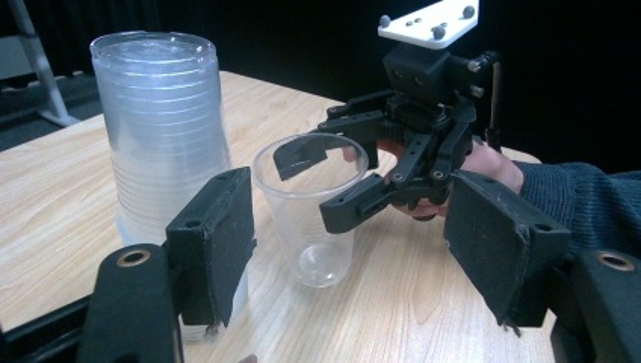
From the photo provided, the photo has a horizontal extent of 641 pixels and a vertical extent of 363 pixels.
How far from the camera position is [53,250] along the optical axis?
270 mm

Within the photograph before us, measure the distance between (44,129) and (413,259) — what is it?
1782mm

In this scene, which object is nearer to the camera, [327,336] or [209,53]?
[209,53]

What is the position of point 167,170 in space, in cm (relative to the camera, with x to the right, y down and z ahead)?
(-7.0, -0.5, 15.0)

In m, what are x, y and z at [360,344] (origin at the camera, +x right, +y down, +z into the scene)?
(0.028, 0.115, 0.233)

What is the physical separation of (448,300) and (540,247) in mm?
227

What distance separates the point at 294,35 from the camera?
103.8 cm

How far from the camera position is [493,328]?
25.3 cm

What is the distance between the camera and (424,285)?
0.923 feet

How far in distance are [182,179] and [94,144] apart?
12.90 inches

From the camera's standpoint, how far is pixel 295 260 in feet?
0.744

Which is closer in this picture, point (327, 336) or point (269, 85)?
point (327, 336)

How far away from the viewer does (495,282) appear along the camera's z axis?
0.260ft

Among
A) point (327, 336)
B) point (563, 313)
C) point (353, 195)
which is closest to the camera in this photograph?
point (563, 313)

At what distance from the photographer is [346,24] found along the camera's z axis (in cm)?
92.4

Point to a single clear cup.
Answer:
(312, 207)

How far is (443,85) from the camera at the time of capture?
0.685ft

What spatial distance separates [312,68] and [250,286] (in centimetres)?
90.3
